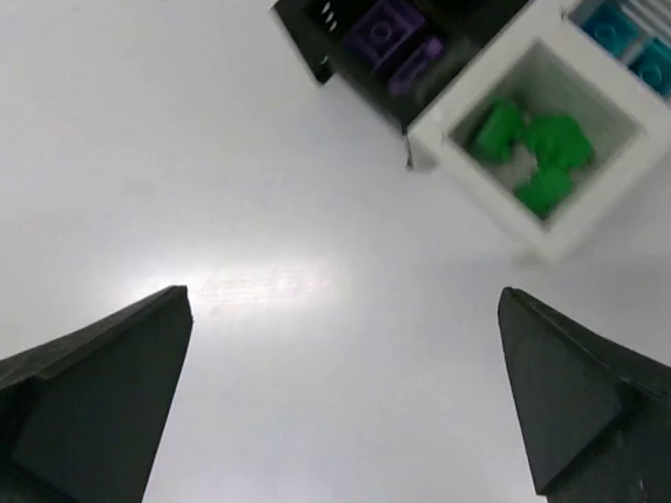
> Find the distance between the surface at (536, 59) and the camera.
31.0 centimetres
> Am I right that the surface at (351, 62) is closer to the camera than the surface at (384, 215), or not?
yep
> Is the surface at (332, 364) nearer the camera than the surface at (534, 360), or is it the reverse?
the surface at (534, 360)
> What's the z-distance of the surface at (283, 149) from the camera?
45.0 centimetres
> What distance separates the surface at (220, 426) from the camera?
44.5 centimetres
